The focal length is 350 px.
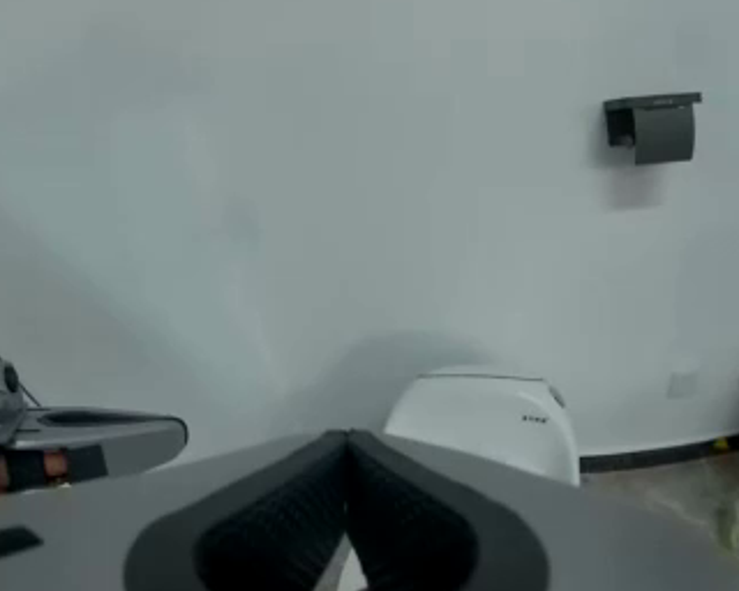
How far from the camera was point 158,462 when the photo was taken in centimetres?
17.7

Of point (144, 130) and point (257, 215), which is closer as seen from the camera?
point (144, 130)

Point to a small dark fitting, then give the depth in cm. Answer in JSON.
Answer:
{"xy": [650, 125], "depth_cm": 51.7}

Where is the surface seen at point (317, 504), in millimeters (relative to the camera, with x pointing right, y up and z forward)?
(-14, -60, 93)

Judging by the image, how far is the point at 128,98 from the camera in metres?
0.64

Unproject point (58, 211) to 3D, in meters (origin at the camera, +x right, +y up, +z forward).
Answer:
(-0.591, 0.150, 0.510)

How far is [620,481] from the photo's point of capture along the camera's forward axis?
94.8 cm

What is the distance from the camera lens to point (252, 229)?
0.96 meters

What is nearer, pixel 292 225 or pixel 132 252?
pixel 132 252

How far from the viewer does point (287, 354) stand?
112.1 cm

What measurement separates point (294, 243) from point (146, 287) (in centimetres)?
40.0

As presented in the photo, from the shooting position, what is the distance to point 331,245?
2.986 feet

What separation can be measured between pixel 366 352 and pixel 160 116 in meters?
0.87

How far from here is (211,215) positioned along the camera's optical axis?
936 mm

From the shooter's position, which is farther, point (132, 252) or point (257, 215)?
point (257, 215)

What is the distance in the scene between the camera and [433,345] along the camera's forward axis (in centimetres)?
95.7

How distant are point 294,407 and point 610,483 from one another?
109.9cm

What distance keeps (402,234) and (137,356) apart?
67.9cm
